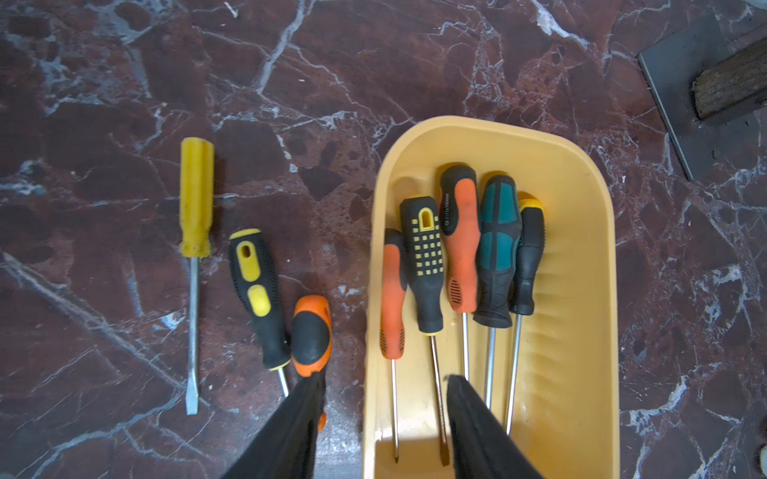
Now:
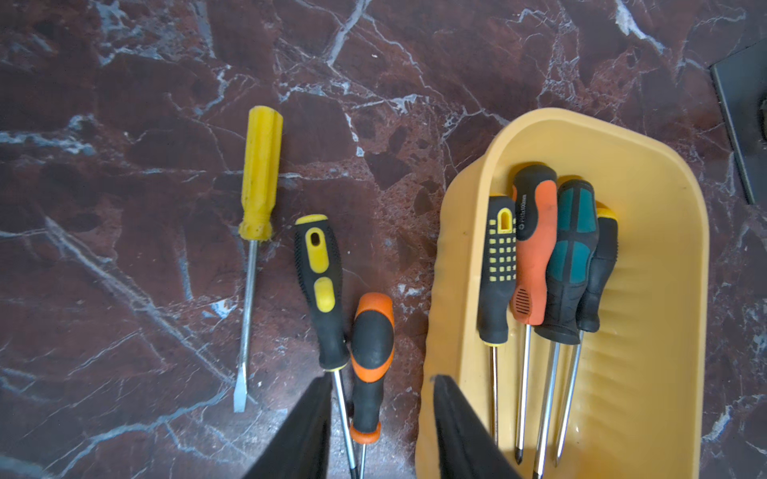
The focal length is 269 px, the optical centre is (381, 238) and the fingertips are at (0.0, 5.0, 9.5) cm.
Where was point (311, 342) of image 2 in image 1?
[257, 346]
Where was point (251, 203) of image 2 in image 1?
[187, 224]
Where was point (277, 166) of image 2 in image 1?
[211, 189]
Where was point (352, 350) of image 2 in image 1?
[291, 349]
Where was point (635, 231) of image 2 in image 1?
[559, 218]
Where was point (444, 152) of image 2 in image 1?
[374, 161]
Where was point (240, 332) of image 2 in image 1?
[188, 341]
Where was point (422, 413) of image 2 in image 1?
[367, 404]
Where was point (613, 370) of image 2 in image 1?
[554, 350]
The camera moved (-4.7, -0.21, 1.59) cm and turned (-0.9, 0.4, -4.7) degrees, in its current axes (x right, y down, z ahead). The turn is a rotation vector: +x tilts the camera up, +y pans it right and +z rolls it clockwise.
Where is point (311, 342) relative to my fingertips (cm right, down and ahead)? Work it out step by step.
In image 1: (257, 346)
Lens distortion: small
Corrected for the turn = (257, 346) rotated by (0.9, -0.4, 4.7) degrees = (247, 331)
Disparity in x = 247 − 311 = -64 px
Pixels from centre = 247 − 381 = -134 px
Depth = (focal length × move right − pixels from centre × move ahead) ÷ disparity = (269 × (-4.7) − (-134) × 1.59) ÷ (-64) = (-1264.3 − (-213.06)) ÷ (-64) = -1051.24 ÷ (-64) = 16.4 cm
Right of the camera ≈ -4.3 cm
Down from the camera ≈ 6.0 cm
Offset = (right, down, depth) − fingertips = (-4.3, 6.0, 16.4) − (0.0, 5.0, 9.5) = (-4.3, 1.0, 6.9) cm
Would the fingertips close on that exact spot? no
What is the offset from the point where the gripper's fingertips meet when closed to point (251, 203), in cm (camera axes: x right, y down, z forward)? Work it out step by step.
In image 1: (187, 224)
Lens distortion: small
Corrected for the turn = (187, 224) rotated by (0.9, -0.4, 4.7) degrees = (186, 204)
Disparity in x = 186 − 251 = -65 px
Pixels from centre = 186 − 381 = -195 px
Depth = (focal length × move right − pixels from centre × move ahead) ÷ disparity = (269 × (-4.7) − (-195) × 1.59) ÷ (-65) = (-1264.3 − (-310.05)) ÷ (-65) = -954.25 ÷ (-65) = 14.7 cm
Right of the camera = (x − centre x) × depth ÷ focal length = (251 − 381) × 14.7 ÷ 269 = -7.1 cm
Down from the camera = (y − centre y) × depth ÷ focal length = (203 − 238) × 14.7 ÷ 269 = -1.9 cm
Offset = (right, down, depth) − fingertips = (-7.1, -1.9, 14.7) − (0.0, 5.0, 9.5) = (-7.1, -6.9, 5.2) cm
Would the fingertips close on that exact spot? no
